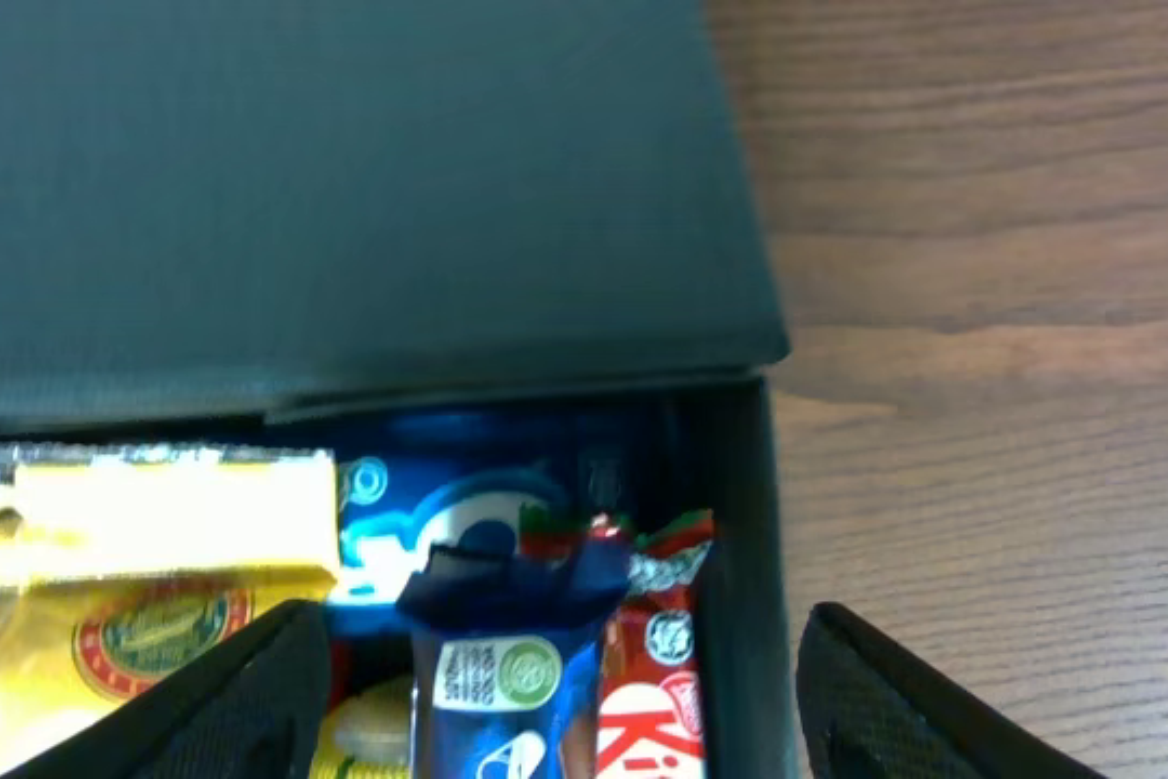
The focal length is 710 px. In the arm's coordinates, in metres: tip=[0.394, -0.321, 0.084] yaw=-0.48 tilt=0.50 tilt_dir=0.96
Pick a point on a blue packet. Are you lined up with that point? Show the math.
Blue packet: pixel (505, 613)
Going straight down, the gripper lands at: (537, 580)
Gap right in the picture ≈ -0.005 m
Gap up in the picture ≈ -0.005 m
Picture right, in the arm's axes = (cos(yaw), sin(yaw)) = (cos(-0.48), sin(-0.48)) = (0.887, -0.462)
Picture up, in the arm's axes = (-sin(yaw), cos(yaw)) = (0.462, 0.887)
Move = gap right × picture right + gap up × picture up = -0.005 × (0.887, -0.462) + (-0.005) × (0.462, 0.887) = (-0.007, -0.002) m
Goal = tip + move = (0.394, -0.321) + (-0.007, -0.002) = (0.387, -0.323) m
Distance to move = √((-0.007)² + (-0.002)²) = 0.007 m
Lined up (within 0.02 m)? 0.007 < 0.02, so yes
